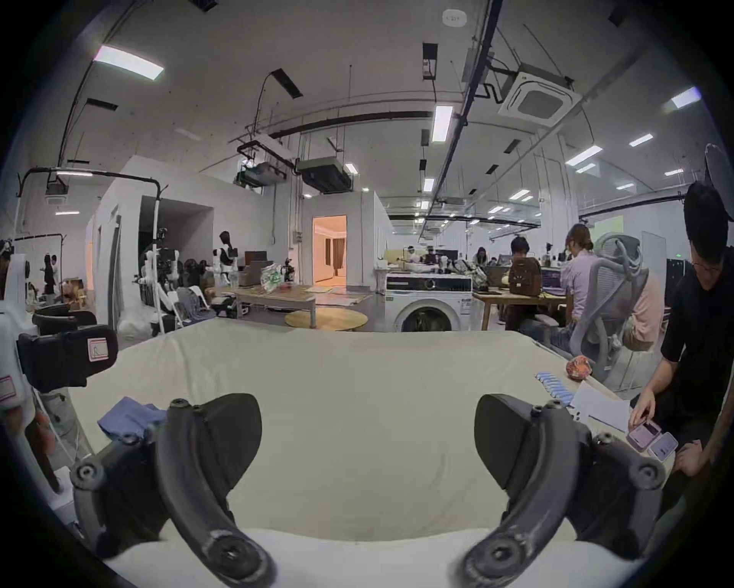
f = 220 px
Farther one, the spot at (x=490, y=357) or the spot at (x=370, y=272)? the spot at (x=370, y=272)
Work out how far the spot at (x=370, y=272) is from the spot at (x=490, y=357). around 18.7 ft
What distance is the spot at (x=494, y=147) from the camera at? around 18.4 ft
